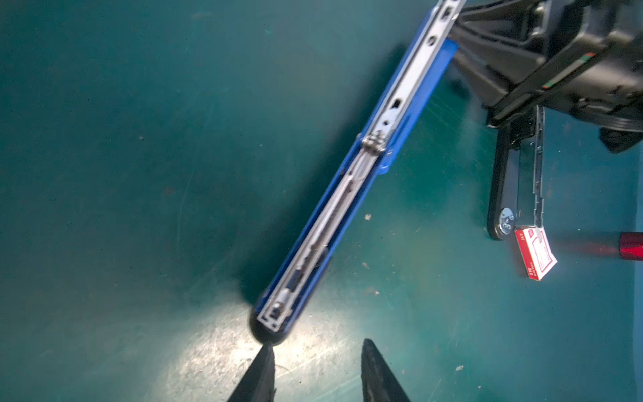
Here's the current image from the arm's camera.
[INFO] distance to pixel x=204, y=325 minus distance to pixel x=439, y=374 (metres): -0.081
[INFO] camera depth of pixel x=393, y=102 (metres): 0.159
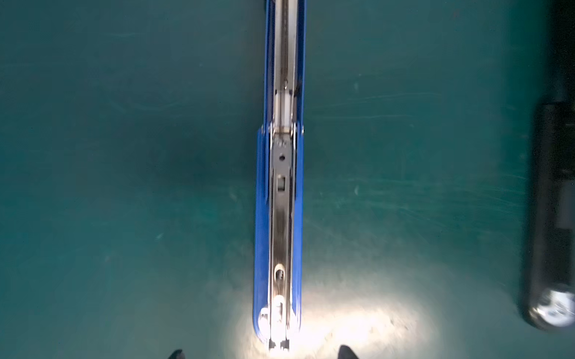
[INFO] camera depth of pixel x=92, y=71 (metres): 0.175
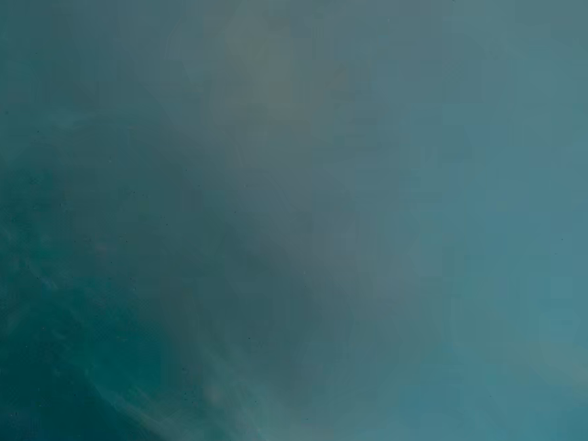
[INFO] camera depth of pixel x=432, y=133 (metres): 0.121
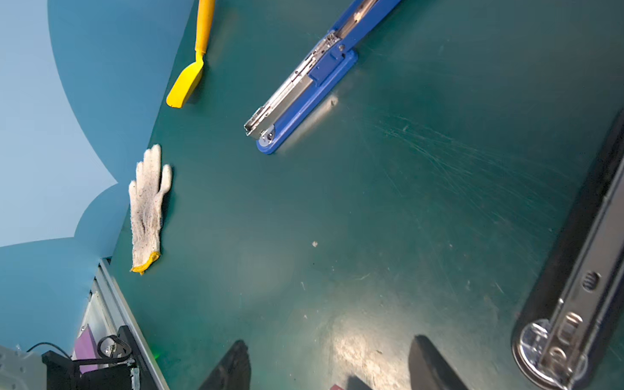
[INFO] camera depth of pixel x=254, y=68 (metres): 0.405
